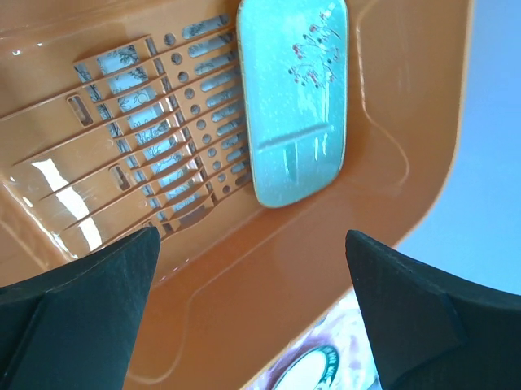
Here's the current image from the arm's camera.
Verify: TCP axis passes within 0.025 meters of the mint-green tray-plate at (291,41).

no

